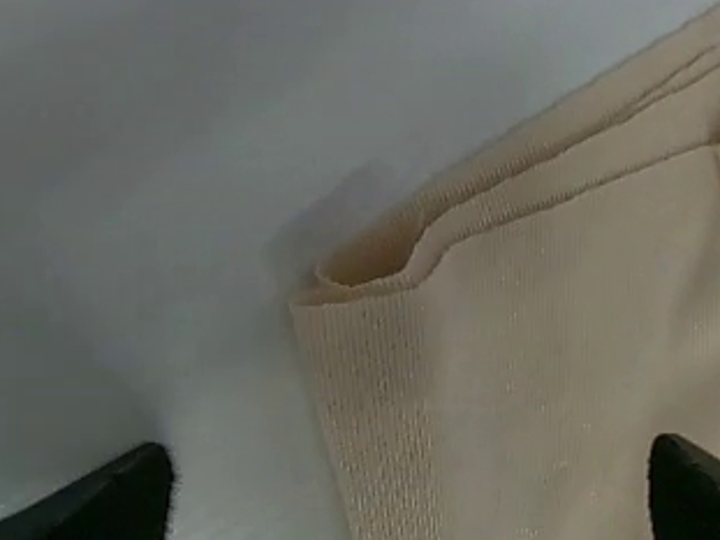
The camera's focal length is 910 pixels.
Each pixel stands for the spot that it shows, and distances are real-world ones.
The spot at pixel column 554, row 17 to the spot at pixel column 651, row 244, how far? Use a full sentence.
As the crow flies, the spot at pixel column 554, row 17 to the spot at pixel column 651, row 244 is 5.3 cm.
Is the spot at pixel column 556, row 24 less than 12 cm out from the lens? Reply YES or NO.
NO.
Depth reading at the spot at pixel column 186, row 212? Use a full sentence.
From the lens, the spot at pixel column 186, row 212 is about 14.6 cm away.
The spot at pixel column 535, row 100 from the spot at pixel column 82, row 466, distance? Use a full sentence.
The segment joining the spot at pixel column 535, row 100 and the spot at pixel column 82, row 466 has a length of 10.3 cm.
